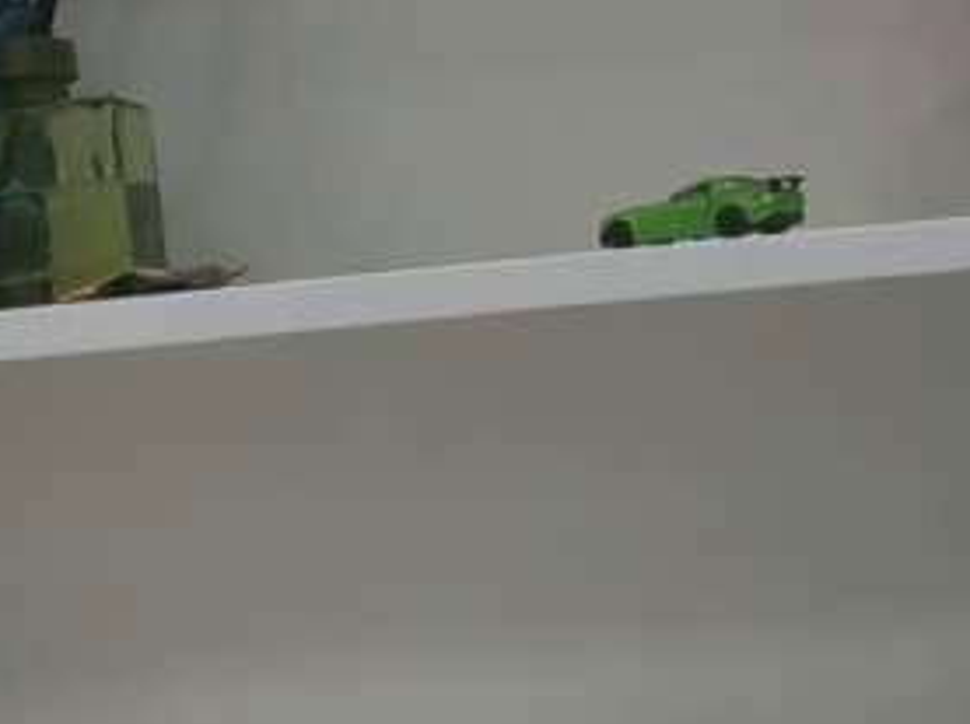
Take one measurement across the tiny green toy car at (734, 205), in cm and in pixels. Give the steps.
Actual span ≈ 7.6 cm
Endpoints: (609, 218), (804, 199)
Span in the image = √((804 - 609)² + (218 - 199)²) = 196 px
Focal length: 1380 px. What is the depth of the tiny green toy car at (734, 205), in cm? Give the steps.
Distance = focal length × actual span / span in the image = 1380 × 7.6 / 196 = 53.5 cm
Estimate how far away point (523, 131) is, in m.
0.71
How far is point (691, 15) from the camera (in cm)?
69.4
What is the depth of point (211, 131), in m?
0.72
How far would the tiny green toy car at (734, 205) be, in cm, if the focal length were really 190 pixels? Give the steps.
Distance = focal length × actual span / span in the image = 190 × 7.6 / 196 = 7.4 cm
